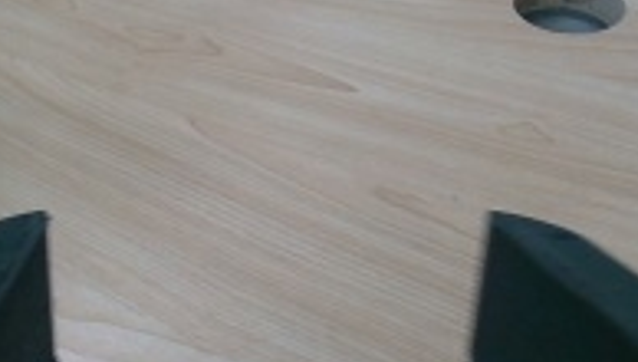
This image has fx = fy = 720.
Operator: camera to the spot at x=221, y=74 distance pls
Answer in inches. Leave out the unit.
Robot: 13.3
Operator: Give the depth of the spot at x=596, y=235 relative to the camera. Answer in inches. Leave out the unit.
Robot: 10.4
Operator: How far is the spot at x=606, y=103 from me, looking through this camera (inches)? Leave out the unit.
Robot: 12.3
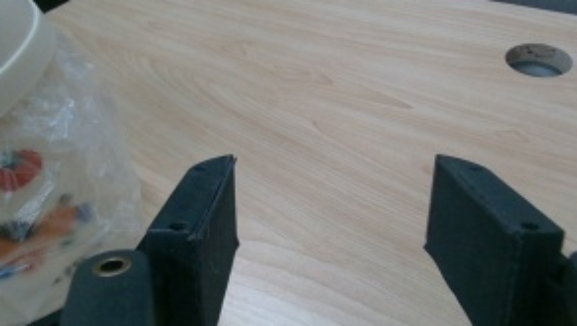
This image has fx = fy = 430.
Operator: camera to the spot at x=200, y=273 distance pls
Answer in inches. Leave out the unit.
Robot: 2.8
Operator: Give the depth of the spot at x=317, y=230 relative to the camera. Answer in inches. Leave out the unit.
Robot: 10.2
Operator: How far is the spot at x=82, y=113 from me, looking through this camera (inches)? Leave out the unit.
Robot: 8.3
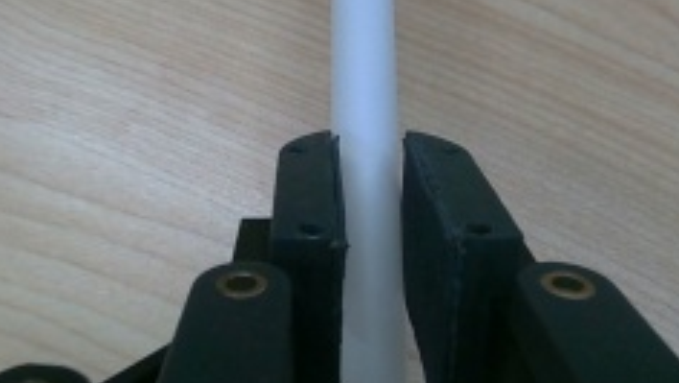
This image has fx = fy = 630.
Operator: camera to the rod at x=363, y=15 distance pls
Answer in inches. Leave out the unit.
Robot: 3.7
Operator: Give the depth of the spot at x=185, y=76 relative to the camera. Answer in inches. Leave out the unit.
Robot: 6.1
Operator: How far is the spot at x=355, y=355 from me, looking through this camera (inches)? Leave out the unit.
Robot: 3.4
